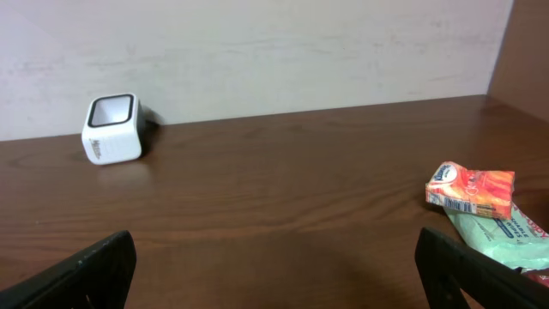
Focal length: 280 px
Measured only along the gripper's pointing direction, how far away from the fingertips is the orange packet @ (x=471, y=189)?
0.170 m
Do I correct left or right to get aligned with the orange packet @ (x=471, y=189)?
right
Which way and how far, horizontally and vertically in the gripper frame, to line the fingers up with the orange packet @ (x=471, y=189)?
right by 0.202 m, then down by 0.079 m
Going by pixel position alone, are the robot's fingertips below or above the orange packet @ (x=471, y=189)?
below
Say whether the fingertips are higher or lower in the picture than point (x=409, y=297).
higher
